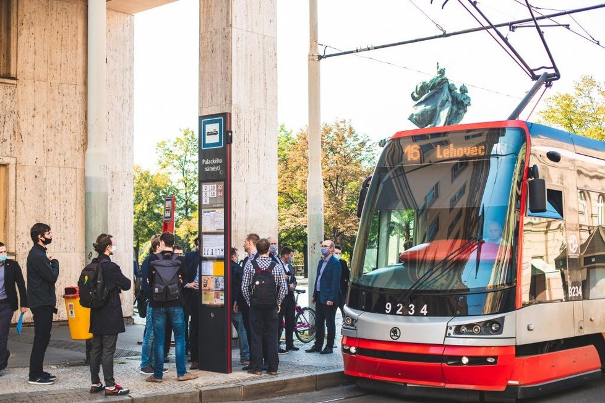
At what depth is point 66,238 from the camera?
15688mm

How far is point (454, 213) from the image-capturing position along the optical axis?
860 cm

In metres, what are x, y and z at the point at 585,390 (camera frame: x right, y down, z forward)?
(3.48, 2.33, 9.29)

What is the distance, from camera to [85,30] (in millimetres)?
16297

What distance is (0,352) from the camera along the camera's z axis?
9.14 m

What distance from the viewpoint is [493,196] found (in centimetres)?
845

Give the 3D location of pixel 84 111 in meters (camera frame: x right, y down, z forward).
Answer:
(-4.66, -1.92, 16.12)

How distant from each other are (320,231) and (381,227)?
17.4 ft

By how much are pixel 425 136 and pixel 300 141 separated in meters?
46.9

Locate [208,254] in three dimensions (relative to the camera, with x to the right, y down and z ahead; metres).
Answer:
(-1.21, 0.68, 9.67)

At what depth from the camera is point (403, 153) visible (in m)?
9.38

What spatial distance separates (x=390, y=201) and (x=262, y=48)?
458cm

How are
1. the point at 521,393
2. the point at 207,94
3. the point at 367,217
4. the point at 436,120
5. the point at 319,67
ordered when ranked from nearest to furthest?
the point at 521,393 < the point at 367,217 < the point at 207,94 < the point at 319,67 < the point at 436,120

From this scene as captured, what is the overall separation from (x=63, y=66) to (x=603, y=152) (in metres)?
10.9

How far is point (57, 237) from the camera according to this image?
15.6 metres

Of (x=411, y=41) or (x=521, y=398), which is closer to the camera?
(x=521, y=398)

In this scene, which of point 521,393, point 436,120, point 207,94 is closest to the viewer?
point 521,393

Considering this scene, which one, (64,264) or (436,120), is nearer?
(64,264)

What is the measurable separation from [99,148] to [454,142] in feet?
18.0

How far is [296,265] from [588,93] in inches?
1381

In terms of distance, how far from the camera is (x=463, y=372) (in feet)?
26.1

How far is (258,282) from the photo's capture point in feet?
31.1

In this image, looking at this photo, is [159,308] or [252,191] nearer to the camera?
[159,308]
